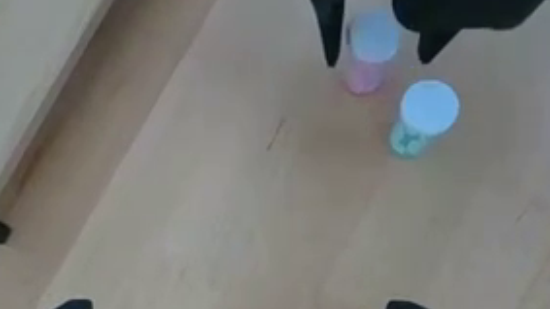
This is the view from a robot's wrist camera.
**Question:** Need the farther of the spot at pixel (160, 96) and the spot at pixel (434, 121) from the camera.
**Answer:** The spot at pixel (160, 96)

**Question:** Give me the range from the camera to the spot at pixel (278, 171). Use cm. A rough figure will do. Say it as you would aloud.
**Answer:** Thirty-seven centimetres

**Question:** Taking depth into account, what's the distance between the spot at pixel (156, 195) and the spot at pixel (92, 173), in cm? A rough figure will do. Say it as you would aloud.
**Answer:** Four centimetres

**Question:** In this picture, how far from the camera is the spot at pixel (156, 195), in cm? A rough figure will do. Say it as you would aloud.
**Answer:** Thirty-seven centimetres

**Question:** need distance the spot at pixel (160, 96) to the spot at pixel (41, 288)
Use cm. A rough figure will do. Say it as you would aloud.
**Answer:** Fourteen centimetres

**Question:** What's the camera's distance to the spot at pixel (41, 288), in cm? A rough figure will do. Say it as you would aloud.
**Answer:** Thirty-six centimetres

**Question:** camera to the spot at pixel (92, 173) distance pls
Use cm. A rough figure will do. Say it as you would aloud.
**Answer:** Thirty-eight centimetres

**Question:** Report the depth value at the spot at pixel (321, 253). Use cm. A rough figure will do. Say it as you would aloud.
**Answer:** Thirty-six centimetres

